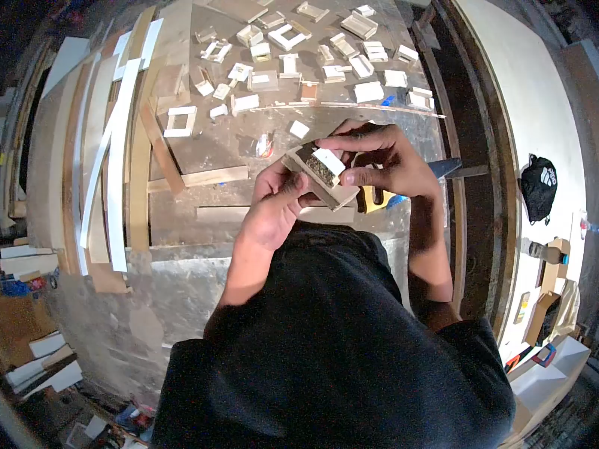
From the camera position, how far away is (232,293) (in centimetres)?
32.4

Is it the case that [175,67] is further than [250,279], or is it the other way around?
[175,67]

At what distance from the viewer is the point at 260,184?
29.1 cm

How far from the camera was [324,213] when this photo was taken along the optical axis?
64.2cm

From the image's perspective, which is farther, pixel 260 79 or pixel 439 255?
pixel 260 79

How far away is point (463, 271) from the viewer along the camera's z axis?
1184 mm

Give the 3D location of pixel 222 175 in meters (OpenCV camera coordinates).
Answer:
(-0.234, -0.148, 0.667)

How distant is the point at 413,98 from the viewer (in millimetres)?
584

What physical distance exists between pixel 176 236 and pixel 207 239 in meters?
0.12

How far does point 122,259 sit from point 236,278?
2.085 feet

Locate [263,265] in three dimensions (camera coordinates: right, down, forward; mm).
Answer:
(-52, 60, 327)

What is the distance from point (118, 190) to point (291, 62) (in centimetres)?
71.5

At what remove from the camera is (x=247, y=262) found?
309 mm

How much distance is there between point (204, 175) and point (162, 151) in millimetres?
166

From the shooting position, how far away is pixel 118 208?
2.018 ft

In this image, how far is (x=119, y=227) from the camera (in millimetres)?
624

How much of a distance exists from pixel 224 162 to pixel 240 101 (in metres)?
0.20

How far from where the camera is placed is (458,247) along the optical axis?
45.82 inches

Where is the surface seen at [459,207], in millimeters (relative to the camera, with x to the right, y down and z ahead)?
(952, -98, 1138)

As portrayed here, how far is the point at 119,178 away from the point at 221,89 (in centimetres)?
45.6
